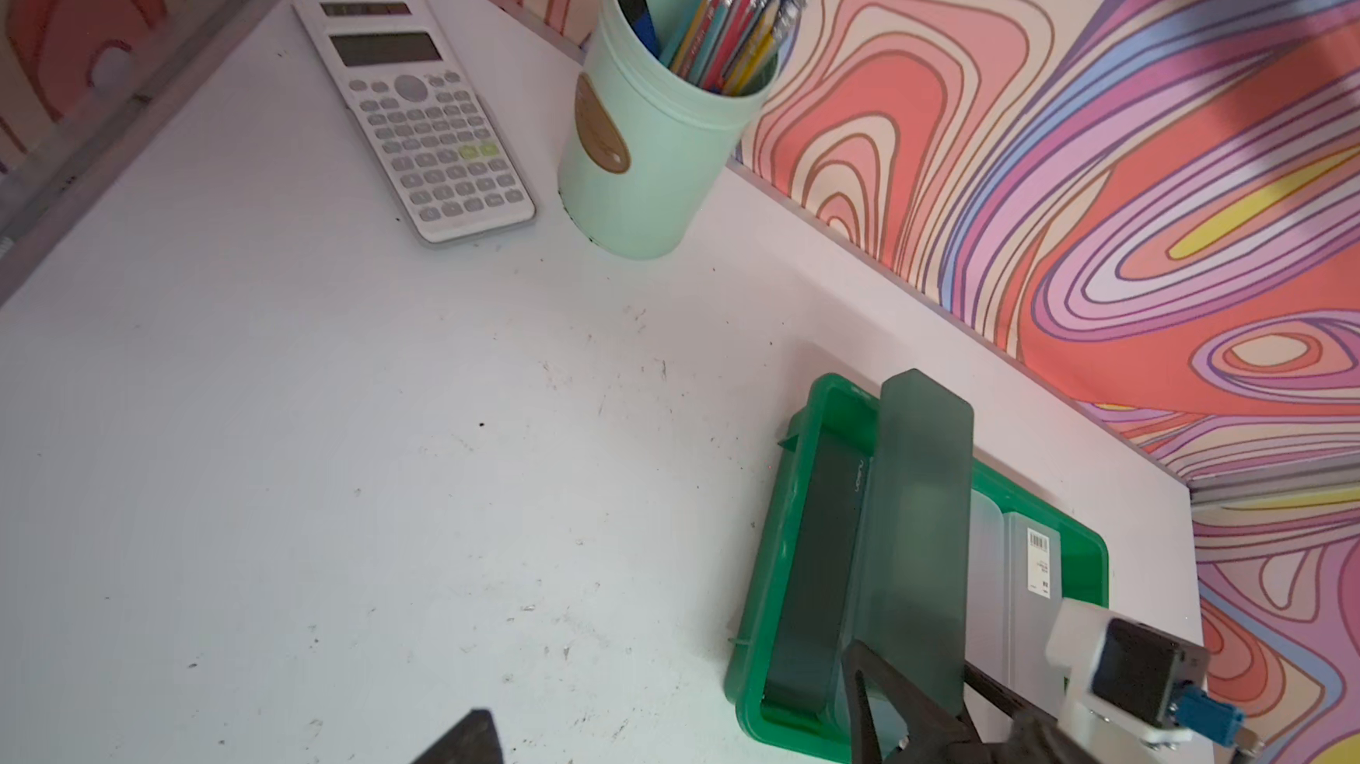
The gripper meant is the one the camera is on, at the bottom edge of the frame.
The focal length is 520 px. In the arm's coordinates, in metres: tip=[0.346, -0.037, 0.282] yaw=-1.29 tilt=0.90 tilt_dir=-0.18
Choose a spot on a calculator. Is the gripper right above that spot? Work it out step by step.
Calculator: pixel (422, 118)
Spot straight below the gripper: (536, 661)
Offset right in the picture ≈ -0.110 m
Offset up in the picture ≈ 0.321 m
Picture right, in the arm's axes = (cos(yaw), sin(yaw)) = (cos(-1.29), sin(-1.29)) = (0.277, -0.961)
Picture up, in the arm's axes = (-sin(yaw), cos(yaw)) = (0.961, 0.277)
Move = offset right × picture right + offset up × picture up = -0.110 × (0.277, -0.961) + 0.321 × (0.961, 0.277) = (0.278, 0.195) m
New position = tip + move = (0.346, -0.037) + (0.278, 0.195) = (0.624, 0.158) m
Length of the move = √(0.278² + 0.195²) = 0.340 m
Lined up (within 0.02 m)? 0.340 ≥ 0.02, so no
